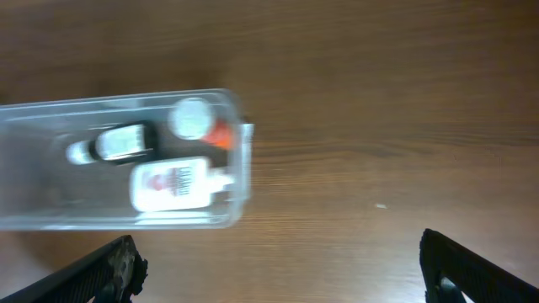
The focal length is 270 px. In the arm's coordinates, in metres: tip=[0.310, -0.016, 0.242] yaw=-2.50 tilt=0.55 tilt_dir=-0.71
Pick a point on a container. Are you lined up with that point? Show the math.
Container: at (61, 194)
Where the gripper would land: (294, 198)
Error right in the picture ≈ -0.334 m
Error up in the picture ≈ -0.001 m
Picture right, in the arm's axes = (cos(yaw), sin(yaw)) = (cos(-2.50), sin(-2.50)) = (-0.801, -0.598)
Picture up, in the arm's axes = (-sin(yaw), cos(yaw)) = (0.598, -0.801)
Move = error right × picture right + error up × picture up = -0.334 × (-0.801, -0.598) + (-0.001) × (0.598, -0.801) = (0.267, 0.201) m
New position = tip + move = (0.310, -0.016) + (0.267, 0.201) = (0.577, 0.185) m
Distance to move = √(0.267² + 0.201²) = 0.334 m
Lined up (within 0.02 m)? 0.334 ≥ 0.02, so no
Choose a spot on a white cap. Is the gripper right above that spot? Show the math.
White cap: at (191, 116)
Where the gripper would land: (294, 198)
Error right in the picture ≈ -0.078 m
Error up in the picture ≈ 0.074 m
Picture right, in the arm's axes = (cos(yaw), sin(yaw)) = (cos(-2.50), sin(-2.50)) = (-0.801, -0.598)
Picture up, in the arm's axes = (-sin(yaw), cos(yaw)) = (0.598, -0.801)
Move = error right × picture right + error up × picture up = -0.078 × (-0.801, -0.598) + 0.074 × (0.598, -0.801) = (0.107, -0.013) m
New position = tip + move = (0.310, -0.016) + (0.107, -0.013) = (0.417, -0.029) m
Distance to move = √(0.107² + (-0.013)²) = 0.108 m
Lined up (within 0.02 m)? 0.108 ≥ 0.02, so no
